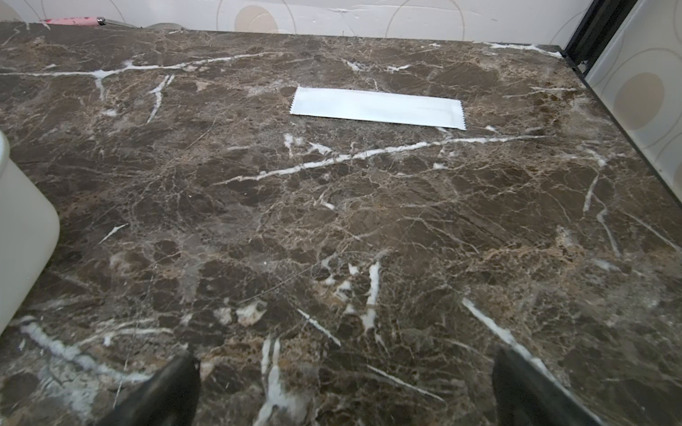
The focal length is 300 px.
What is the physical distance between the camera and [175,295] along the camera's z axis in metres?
0.178

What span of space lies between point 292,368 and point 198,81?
26.6cm

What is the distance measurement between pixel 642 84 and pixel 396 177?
1.052 feet

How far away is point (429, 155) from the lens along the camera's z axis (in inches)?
9.68

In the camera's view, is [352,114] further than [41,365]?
Yes

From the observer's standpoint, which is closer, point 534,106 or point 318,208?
point 318,208

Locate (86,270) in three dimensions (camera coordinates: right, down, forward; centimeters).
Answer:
(-15.2, 3.1, 18.5)

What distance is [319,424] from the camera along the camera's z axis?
0.483ft

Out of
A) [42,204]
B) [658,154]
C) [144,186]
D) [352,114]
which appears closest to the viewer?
[42,204]

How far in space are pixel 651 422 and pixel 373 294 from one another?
0.143 metres

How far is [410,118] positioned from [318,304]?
17.7 centimetres

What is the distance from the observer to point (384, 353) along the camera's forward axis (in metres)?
0.164

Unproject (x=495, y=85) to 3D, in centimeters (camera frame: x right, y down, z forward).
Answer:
(16.0, -12.3, 30.2)

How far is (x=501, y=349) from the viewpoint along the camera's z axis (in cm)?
16.6

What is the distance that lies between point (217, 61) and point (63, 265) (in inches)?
8.91

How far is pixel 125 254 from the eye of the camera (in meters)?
0.191

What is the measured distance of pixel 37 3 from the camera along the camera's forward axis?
37.6 cm

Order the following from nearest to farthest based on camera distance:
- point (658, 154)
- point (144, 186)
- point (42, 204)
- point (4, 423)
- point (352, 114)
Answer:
point (4, 423), point (42, 204), point (144, 186), point (352, 114), point (658, 154)

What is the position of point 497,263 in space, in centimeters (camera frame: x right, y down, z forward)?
(10.0, 3.0, 19.4)

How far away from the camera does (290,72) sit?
308mm

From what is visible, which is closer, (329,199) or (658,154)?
(329,199)

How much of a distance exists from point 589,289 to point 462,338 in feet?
0.293

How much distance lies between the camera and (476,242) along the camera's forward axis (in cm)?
20.2
